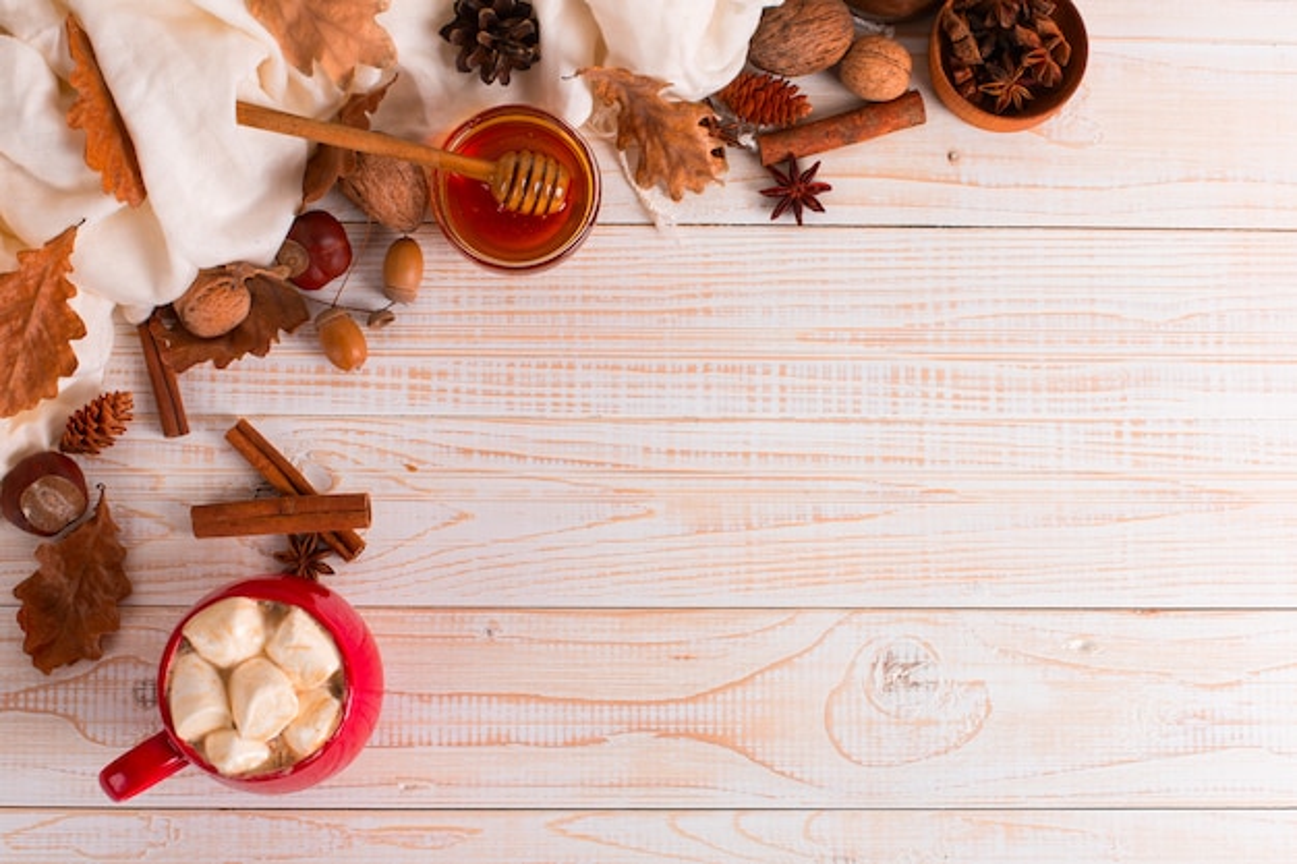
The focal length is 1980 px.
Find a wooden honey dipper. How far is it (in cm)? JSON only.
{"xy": [502, 177], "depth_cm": 86.2}
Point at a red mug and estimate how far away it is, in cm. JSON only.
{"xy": [303, 769], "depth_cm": 83.9}
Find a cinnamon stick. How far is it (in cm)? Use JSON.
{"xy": [280, 514], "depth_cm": 89.8}
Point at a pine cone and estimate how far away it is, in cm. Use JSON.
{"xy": [765, 100], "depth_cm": 91.0}
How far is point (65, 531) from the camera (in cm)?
90.9
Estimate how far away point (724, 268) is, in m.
0.925
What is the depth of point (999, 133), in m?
0.926
